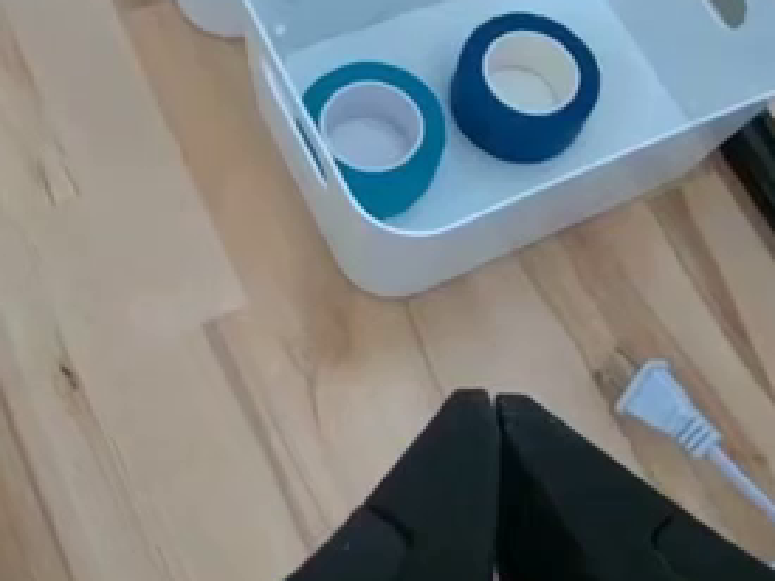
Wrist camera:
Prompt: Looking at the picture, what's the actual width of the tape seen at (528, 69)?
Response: ~2.3 inches

